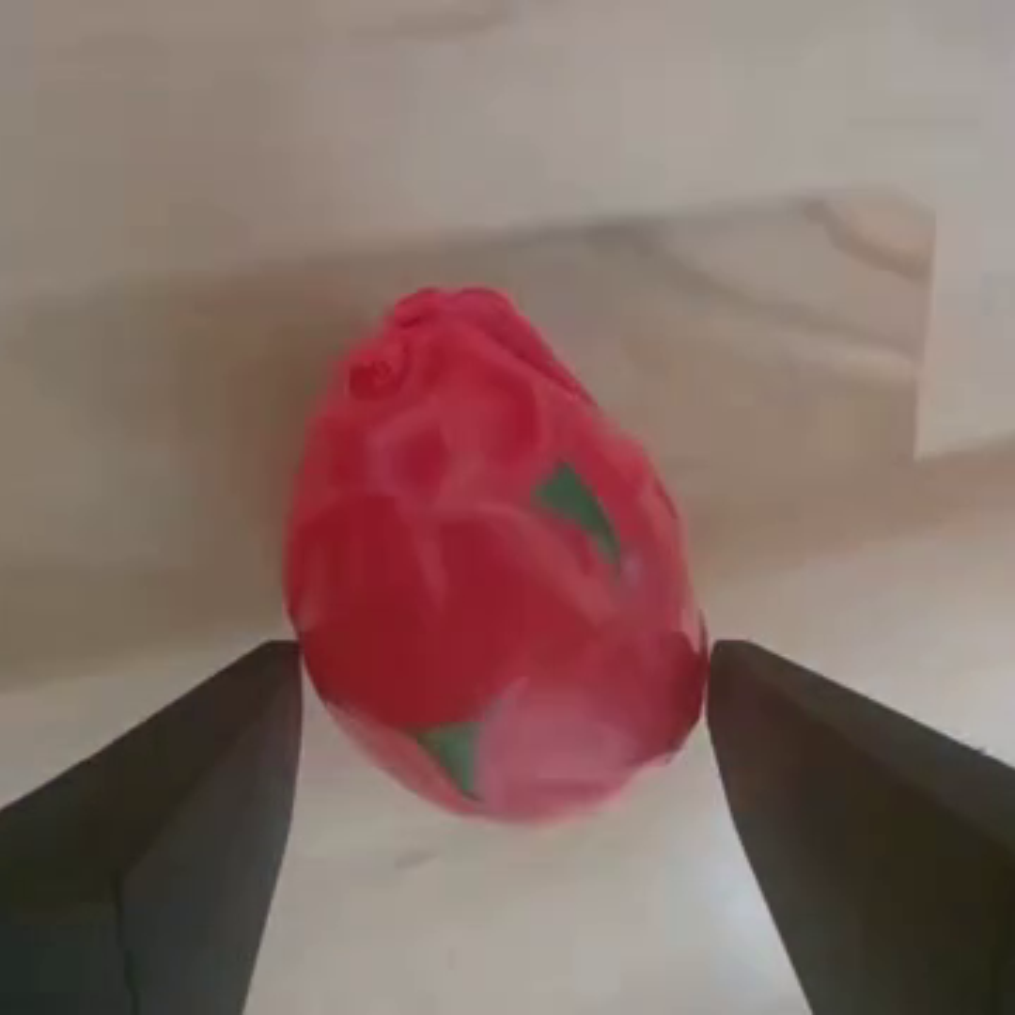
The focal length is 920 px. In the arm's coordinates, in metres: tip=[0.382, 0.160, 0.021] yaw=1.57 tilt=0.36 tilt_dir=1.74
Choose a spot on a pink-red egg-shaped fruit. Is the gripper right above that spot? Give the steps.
Pink-red egg-shaped fruit: pixel (491, 551)
Spot straight below the gripper: (524, 670)
Offset right in the picture ≈ -0.008 m
Offset up in the picture ≈ 0.018 m
Picture right, in the arm's axes = (cos(yaw), sin(yaw)) = (cos(1.57), sin(1.57)) = (0.001, 1.000)
Picture up, in the arm's axes = (-sin(yaw), cos(yaw)) = (-1.000, 0.001)
Move = offset right × picture right + offset up × picture up = -0.008 × (0.001, 1.000) + 0.018 × (-1.000, 0.001) = (-0.018, -0.008) m
Target = tip + move = (0.382, 0.160) + (-0.018, -0.008) = (0.364, 0.152) m
Length of the move = √((-0.018)² + (-0.008)²) = 0.01970 m
Lined up (within 0.02 m)? 0.01970 < 0.02, so yes
